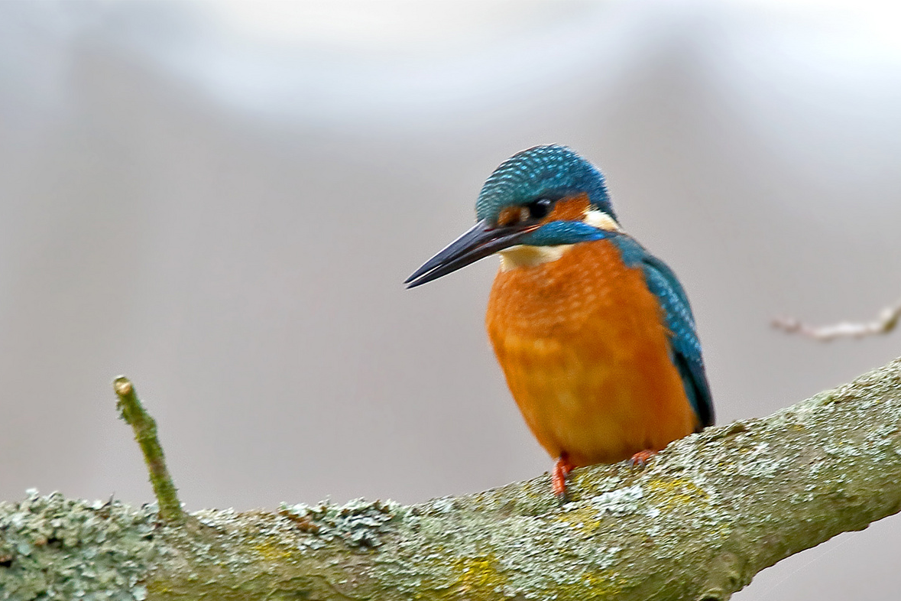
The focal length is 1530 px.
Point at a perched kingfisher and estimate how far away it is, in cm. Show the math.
Position in the image: (581, 315)
Edge pixels: (504, 161), (650, 456)
Apparent size = sqrt((650 - 504)^2 + (456 - 161)^2) = 329 px
Actual size ≈ 6.8 cm
Depth = focal length * actual size / apparent size = 1530 * 6.8 / 329 = 31.6 cm
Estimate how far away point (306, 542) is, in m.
0.21
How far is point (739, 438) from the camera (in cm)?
24.0
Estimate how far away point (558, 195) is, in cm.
32.5
